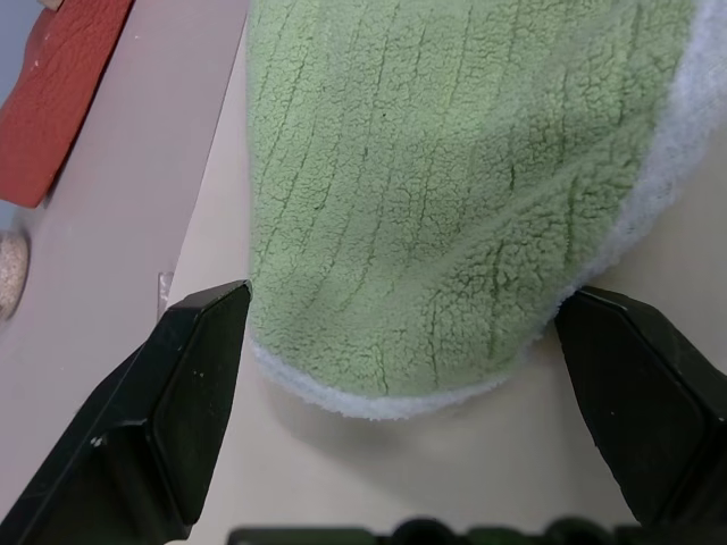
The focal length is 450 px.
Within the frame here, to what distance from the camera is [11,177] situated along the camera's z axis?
0.366 m

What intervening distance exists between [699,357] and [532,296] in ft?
0.085

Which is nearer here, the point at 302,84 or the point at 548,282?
the point at 548,282

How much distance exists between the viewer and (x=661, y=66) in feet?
0.232

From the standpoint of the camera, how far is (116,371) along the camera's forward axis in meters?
0.065

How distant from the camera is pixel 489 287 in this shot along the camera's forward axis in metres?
0.083

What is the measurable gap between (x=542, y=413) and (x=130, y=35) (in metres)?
0.393

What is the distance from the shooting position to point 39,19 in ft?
1.089

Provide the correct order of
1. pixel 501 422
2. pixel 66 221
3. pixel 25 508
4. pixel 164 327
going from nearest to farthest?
pixel 25 508, pixel 164 327, pixel 501 422, pixel 66 221

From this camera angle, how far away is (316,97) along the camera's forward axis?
0.133 m

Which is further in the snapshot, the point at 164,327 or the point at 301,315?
the point at 301,315

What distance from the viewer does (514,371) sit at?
8.7cm

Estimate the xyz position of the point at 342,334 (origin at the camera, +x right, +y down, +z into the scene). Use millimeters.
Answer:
(-5, 15, 108)

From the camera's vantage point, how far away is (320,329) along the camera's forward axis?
113 mm

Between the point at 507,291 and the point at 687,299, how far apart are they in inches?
1.26

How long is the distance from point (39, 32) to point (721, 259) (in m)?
0.438

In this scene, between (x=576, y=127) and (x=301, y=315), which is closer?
(x=576, y=127)

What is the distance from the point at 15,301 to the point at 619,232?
47.9 centimetres

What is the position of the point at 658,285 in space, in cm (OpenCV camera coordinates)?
(5.3, 0.2, 8.0)

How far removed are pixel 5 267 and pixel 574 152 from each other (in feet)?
1.558

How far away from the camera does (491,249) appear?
8.4cm

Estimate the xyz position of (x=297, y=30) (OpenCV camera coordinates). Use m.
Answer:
(-0.022, -0.081, 0.146)

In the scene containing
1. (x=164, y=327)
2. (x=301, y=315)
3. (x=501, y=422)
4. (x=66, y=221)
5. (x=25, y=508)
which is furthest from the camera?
(x=66, y=221)
